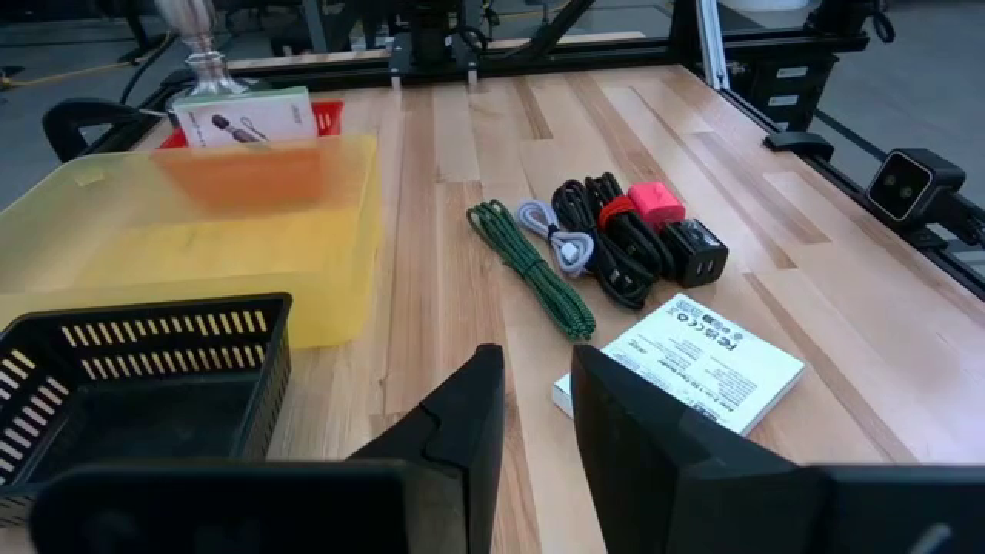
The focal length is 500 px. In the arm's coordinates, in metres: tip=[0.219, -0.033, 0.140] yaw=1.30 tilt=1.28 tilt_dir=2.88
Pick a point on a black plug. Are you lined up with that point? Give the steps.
Black plug: pixel (699, 251)
Spot straight below the gripper: below the image
Gap right in the image ≈ 0.124 m
Gap up in the image ≈ 0.204 m
Image right, in the arm's axes = (cos(yaw), sin(yaw)) = (cos(1.30), sin(1.30)) = (0.267, 0.964)
Image up, in the arm's axes = (-sin(yaw), cos(yaw)) = (-0.964, 0.267)
Move = gap right × image right + gap up × image up = 0.124 × (0.267, 0.964) + 0.204 × (-0.964, 0.267) = (-0.164, 0.174) m
Target = tip + move = (0.219, -0.033) + (-0.164, 0.174) = (0.055, 0.141) m
Distance to move = √((-0.164)² + 0.174²) = 0.239 m
Lined up (within 0.02 m)? 0.239 ≥ 0.02, so no
